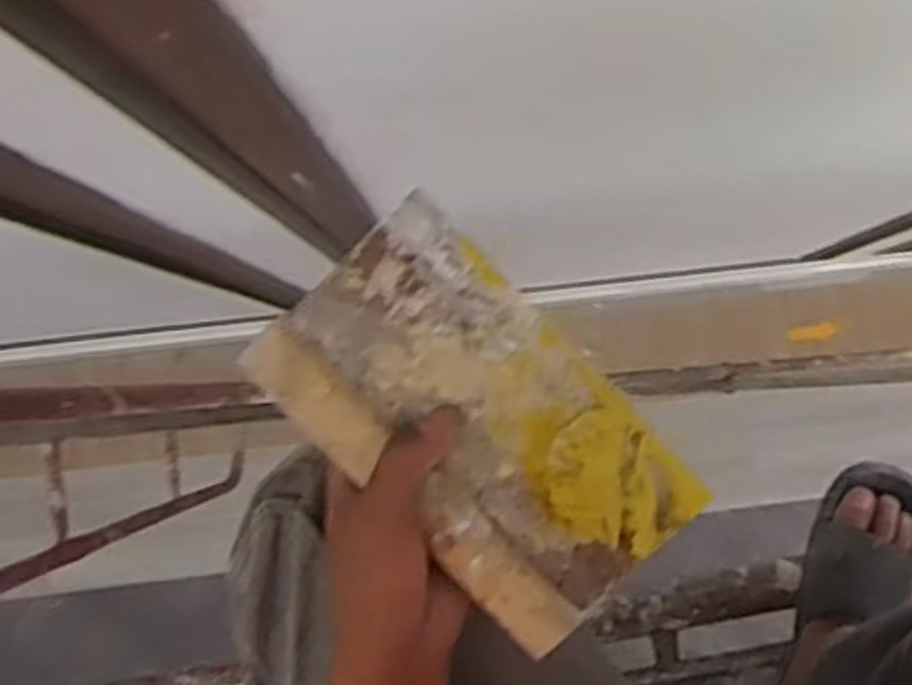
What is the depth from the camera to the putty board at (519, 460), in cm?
48.7
